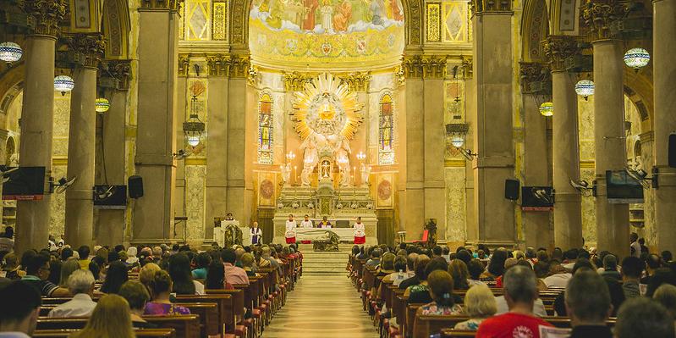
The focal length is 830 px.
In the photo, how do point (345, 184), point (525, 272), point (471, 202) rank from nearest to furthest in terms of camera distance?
point (525, 272) → point (471, 202) → point (345, 184)

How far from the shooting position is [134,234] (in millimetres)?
23672

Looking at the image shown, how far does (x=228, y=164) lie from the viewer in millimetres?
36562

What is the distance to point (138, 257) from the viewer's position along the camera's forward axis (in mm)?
20766

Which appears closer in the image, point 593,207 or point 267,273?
point 267,273

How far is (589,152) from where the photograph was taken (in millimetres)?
33719

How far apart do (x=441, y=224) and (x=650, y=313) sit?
3228 cm

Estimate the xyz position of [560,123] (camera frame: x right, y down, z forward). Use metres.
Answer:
(6.23, -1.28, 23.12)

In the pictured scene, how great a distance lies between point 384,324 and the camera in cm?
1425

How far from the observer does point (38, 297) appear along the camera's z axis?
17.4 feet

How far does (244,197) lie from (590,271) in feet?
106

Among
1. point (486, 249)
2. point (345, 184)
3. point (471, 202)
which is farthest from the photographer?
point (345, 184)

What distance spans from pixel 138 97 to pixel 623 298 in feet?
60.3

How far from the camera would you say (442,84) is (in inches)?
1435

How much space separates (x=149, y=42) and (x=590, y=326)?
69.8 feet

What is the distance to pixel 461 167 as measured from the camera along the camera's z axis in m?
36.1

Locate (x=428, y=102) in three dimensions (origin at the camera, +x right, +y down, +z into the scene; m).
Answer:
(3.99, -2.95, 36.44)

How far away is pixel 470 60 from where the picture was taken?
118ft

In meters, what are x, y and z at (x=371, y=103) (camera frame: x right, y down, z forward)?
(1.92, -3.71, 46.97)

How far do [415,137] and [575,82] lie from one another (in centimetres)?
1361

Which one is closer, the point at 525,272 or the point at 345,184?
the point at 525,272

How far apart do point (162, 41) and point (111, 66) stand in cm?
237
